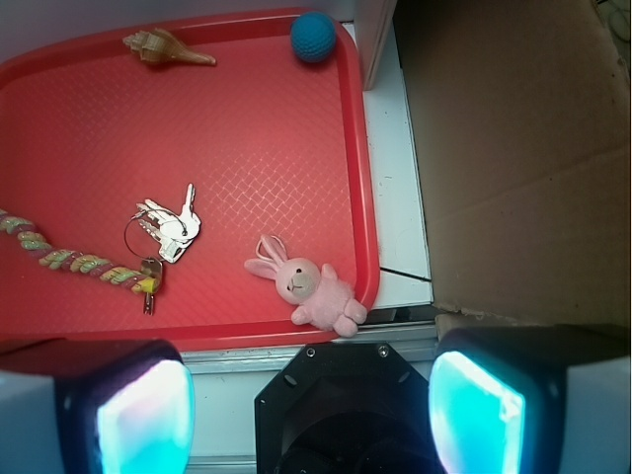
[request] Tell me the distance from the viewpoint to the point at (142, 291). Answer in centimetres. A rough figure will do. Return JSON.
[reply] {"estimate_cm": 28}
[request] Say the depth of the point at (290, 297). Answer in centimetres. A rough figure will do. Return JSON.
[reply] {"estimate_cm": 26}
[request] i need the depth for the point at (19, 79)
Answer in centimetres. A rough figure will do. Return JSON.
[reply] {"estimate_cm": 31}
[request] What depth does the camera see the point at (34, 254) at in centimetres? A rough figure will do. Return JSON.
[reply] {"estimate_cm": 28}
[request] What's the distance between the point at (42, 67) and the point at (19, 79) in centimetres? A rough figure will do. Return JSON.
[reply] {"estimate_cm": 3}
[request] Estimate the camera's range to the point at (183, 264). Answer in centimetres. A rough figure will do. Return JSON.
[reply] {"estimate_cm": 29}
